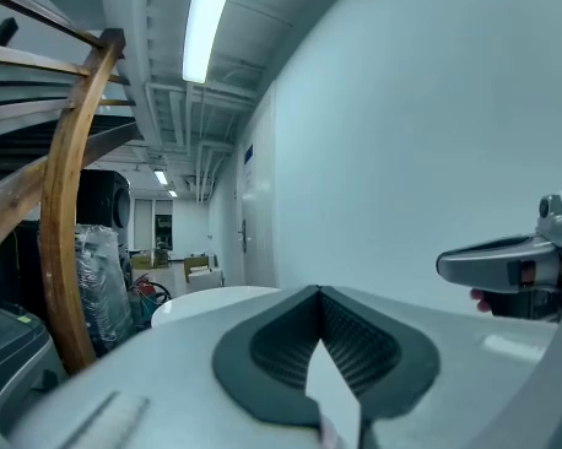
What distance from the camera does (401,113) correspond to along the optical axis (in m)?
0.362

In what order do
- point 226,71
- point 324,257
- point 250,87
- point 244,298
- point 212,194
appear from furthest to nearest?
point 212,194
point 250,87
point 226,71
point 244,298
point 324,257

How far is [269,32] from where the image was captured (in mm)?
980

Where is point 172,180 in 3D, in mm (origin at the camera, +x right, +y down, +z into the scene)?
(-2091, -764, 3341)

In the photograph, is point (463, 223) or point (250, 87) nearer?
point (463, 223)

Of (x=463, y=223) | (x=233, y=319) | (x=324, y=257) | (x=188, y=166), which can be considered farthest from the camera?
(x=188, y=166)

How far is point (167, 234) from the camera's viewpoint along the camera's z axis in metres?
3.831

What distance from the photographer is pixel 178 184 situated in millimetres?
3409

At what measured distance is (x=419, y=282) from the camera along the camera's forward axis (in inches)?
14.62

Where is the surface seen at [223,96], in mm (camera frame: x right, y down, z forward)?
(-583, -1166, 1491)

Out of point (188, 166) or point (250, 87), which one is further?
point (188, 166)

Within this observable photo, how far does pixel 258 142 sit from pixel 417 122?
1291 millimetres

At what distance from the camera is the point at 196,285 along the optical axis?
3.419 meters

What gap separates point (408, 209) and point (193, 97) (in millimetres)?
1937

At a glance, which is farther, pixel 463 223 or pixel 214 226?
pixel 214 226

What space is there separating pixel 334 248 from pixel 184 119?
2.204 metres

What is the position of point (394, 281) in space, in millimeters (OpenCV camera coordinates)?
(296, 164, 436)

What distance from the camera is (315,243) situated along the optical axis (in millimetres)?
760

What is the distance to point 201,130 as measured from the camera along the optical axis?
205.2cm

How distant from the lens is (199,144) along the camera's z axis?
7.355 feet

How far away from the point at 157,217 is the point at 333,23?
4338 millimetres

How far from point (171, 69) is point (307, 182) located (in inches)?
69.25

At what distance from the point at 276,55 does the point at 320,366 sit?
5.939ft
